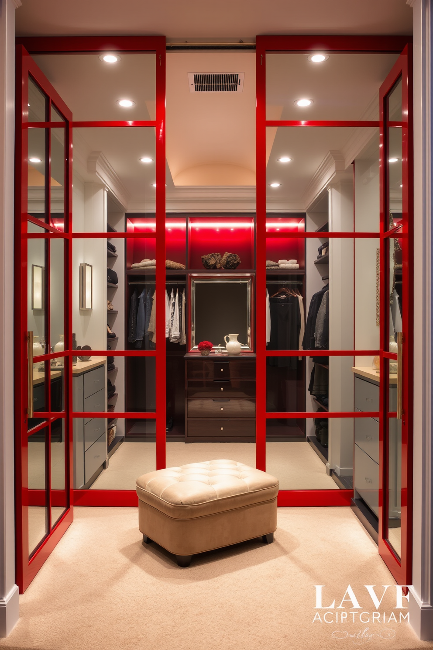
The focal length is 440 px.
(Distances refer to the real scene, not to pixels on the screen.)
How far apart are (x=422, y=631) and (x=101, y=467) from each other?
1.91 m

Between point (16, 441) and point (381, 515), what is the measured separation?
5.98ft

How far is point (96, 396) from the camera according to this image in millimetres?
2752

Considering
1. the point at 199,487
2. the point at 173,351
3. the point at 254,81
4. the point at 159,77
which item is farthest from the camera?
the point at 173,351

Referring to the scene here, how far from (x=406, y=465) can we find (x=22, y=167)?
6.92 ft

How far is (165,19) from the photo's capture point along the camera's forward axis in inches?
93.0

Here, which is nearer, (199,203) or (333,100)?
(333,100)

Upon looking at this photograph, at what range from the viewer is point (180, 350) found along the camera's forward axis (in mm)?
5148

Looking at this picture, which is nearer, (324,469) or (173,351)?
(324,469)

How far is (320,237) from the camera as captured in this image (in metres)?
2.75

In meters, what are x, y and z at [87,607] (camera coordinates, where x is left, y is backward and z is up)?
(0.53, -1.83, -1.17)

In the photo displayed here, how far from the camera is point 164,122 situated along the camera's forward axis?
264cm

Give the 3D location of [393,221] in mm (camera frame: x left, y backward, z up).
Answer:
(-900, -2242, 527)

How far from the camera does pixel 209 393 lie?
4.62m

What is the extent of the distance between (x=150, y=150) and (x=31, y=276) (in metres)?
1.14

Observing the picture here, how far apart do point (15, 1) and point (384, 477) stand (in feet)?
9.09

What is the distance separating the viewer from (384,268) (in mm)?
2365

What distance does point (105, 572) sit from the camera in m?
2.10

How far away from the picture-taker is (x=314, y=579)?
2031 millimetres

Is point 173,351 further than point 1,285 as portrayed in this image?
Yes

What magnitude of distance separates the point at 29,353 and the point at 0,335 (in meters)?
0.21

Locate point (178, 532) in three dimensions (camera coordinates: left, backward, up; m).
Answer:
(0.18, -2.12, -1.00)

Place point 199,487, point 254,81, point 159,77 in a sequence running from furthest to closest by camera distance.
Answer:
point 254,81, point 159,77, point 199,487
